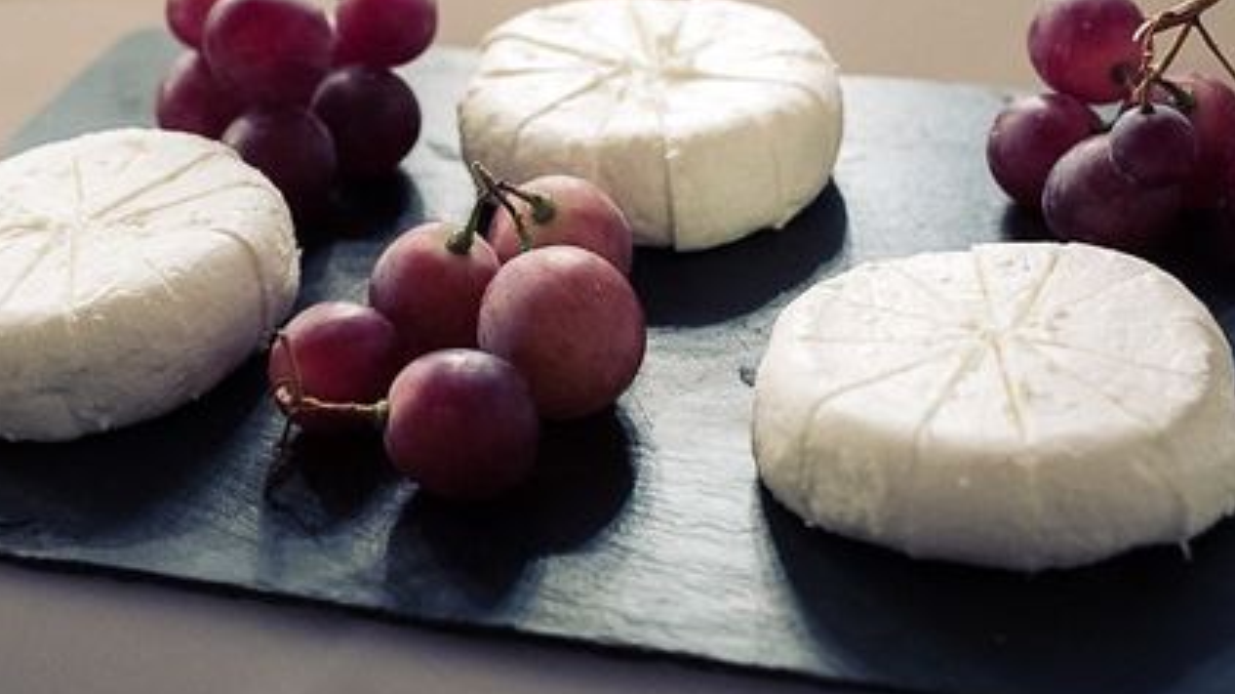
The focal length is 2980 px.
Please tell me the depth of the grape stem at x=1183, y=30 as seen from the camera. Roughly 53.4 cm.
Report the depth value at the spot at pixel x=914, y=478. Roughly 45.9 cm.
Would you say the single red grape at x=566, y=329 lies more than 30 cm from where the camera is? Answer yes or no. Yes.
